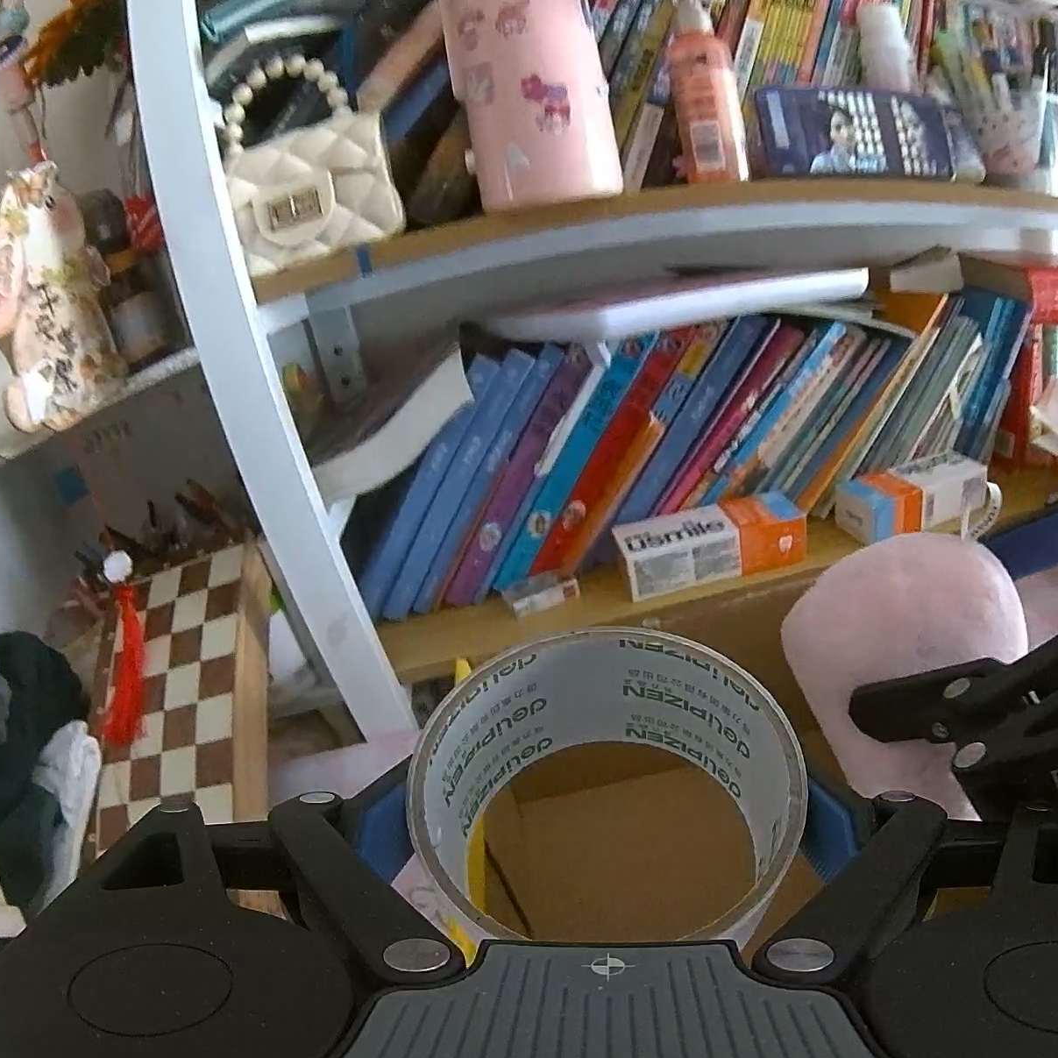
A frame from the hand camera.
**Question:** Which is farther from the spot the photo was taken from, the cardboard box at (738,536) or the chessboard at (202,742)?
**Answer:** The cardboard box is further.

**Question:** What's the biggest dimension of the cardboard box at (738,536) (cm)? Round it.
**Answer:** Best guess, 15 cm.

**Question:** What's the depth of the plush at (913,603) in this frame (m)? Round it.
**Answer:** The camera is 0.17 m from the plush at (913,603).

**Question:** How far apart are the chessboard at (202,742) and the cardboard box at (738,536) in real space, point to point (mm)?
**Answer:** It's about 405 mm.

